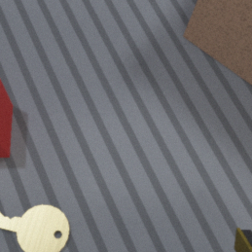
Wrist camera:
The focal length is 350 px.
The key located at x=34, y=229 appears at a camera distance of 16 cm.
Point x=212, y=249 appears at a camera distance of 17 cm.
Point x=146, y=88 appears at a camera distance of 20 cm.
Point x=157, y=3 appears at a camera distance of 22 cm.
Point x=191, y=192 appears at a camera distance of 18 cm.
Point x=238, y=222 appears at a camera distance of 18 cm.
